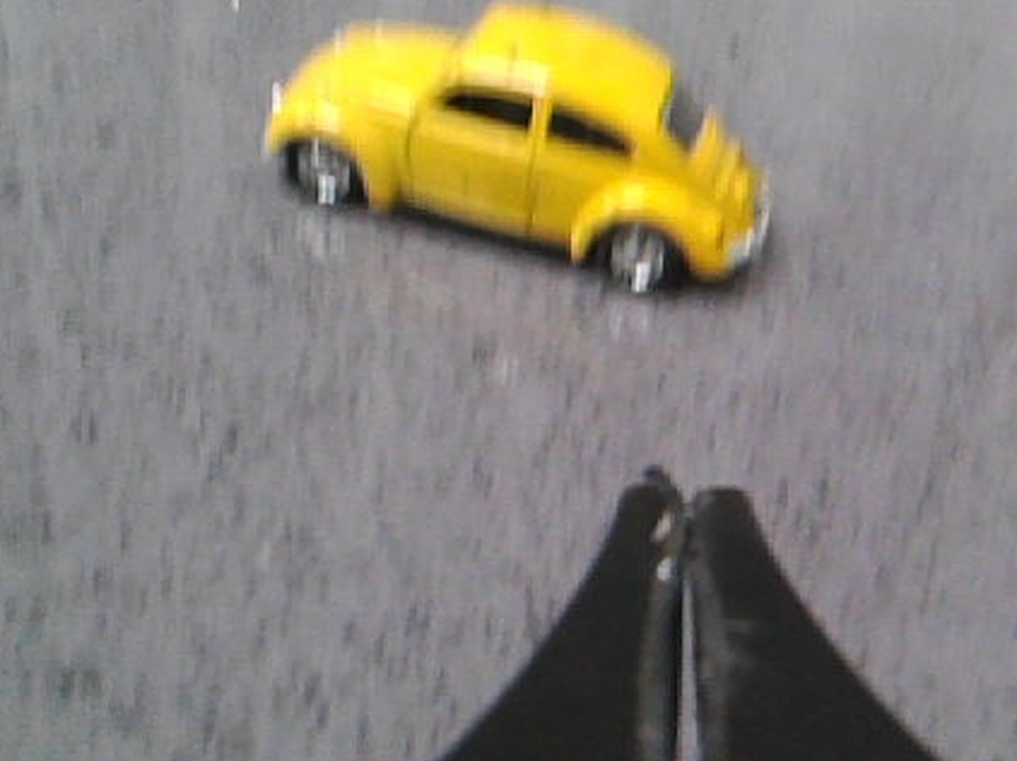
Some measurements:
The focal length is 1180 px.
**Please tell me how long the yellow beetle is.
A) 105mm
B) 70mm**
A) 105mm

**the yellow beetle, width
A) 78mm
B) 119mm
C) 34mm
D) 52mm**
D) 52mm

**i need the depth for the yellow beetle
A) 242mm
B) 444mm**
A) 242mm

